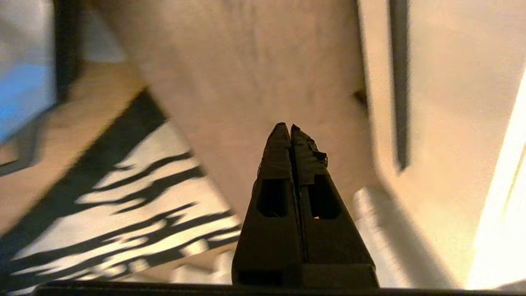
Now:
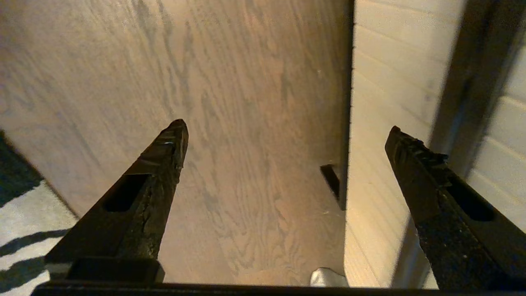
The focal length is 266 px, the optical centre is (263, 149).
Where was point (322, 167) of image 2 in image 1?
[354, 93]
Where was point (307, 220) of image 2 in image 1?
[347, 141]
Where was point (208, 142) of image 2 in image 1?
[269, 80]
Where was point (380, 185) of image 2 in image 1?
[383, 71]
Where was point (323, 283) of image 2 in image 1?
[366, 196]
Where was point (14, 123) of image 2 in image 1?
[155, 79]
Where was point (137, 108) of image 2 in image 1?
[224, 60]
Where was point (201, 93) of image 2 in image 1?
[263, 44]
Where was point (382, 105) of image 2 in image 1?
[375, 16]
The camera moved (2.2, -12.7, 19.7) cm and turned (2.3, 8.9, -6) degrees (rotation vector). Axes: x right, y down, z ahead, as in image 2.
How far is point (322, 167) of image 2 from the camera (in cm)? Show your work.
Match in image 1: (354, 93)
Lens distortion: small
Corrected for the turn = (354, 93) rotated by (-2.3, -8.9, 6) degrees = (314, 113)
Shift in y = 113 - 167 = -54 px
Pixels from centre = 113 - 149 = -36 px
Depth = (focal length × move down - pixels from centre × move ahead) / shift = (266 × (-12.7) - (-36) × 19.7) / (-54) = (-3378.2 - (-709.2)) / (-54) = -2669 / (-54) = 49.4 cm
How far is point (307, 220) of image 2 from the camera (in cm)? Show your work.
Match in image 1: (347, 141)
Lens distortion: small
Corrected for the turn = (347, 141) rotated by (-2.3, -8.9, 6) degrees = (303, 158)
Shift in y = 158 - 220 = -62 px
Pixels from centre = 158 - 149 = 9 px
Depth = (focal length × move down - pixels from centre × move ahead) / shift = (266 × (-12.7) - 9 × 19.7) / (-62) = (-3378.2 - 177.3) / (-62) = -3555.5 / (-62) = 57.3 cm
